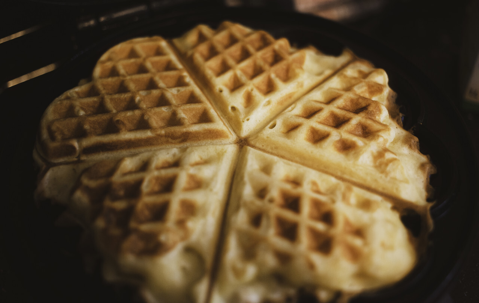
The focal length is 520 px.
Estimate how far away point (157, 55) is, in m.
0.326
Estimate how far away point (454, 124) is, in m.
0.285
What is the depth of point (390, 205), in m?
0.252
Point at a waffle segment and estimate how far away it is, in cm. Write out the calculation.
Pixel: (306, 235)
Endpoints: (225, 226), (414, 246)
Apparent size = sqrt((414 - 225)^2 + (246 - 226)^2) = 190 px
Real size ≈ 8.5 cm
Depth = focal length * real size / apparent size = 520 * 8.5 / 190 = 23.3 cm
